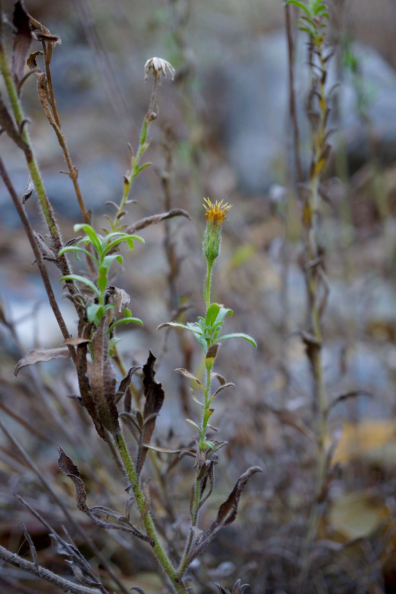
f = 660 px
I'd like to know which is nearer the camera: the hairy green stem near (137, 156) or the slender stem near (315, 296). the hairy green stem
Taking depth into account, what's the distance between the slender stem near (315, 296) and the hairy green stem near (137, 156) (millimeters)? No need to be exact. about 184 mm
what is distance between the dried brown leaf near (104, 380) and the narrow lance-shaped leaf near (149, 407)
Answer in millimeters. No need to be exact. about 49 mm
